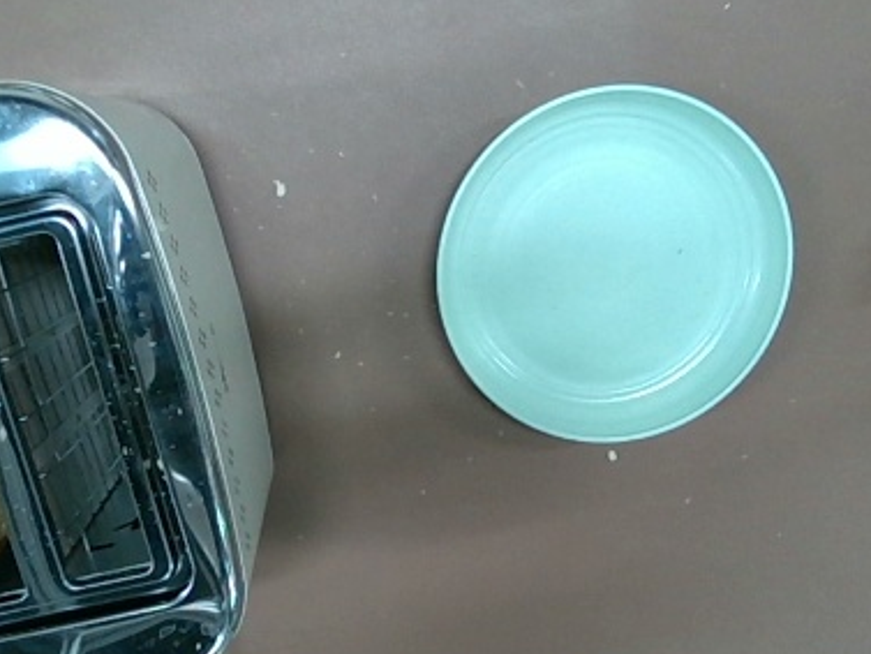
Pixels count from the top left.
Which is farther away in this picture, the blue plate near (618,266) or the toaster? -> blue plate
The blue plate near (618,266) width? (in meters) Digits only. -> 0.199
How far is it from the toaster near (51,220) over to the blue plate near (618,266)? (in meters) Digits only. -> 0.321
